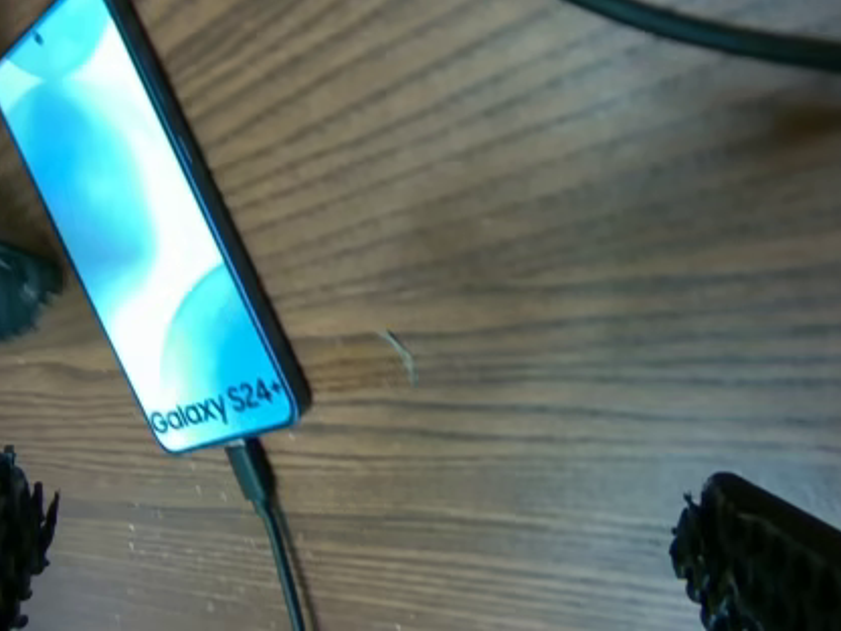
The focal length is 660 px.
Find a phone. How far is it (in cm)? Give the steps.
Pixel: (83, 96)
Endpoints: (46, 13), (240, 437)
Apparent size = sqrt((240 - 46)^2 + (437 - 13)^2) = 466 px
Actual size ≈ 15.6 cm
Depth = focal length * actual size / apparent size = 660 * 15.6 / 466 = 22.1 cm
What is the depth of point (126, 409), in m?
0.266
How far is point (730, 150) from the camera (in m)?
0.143
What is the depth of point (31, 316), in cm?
18.3
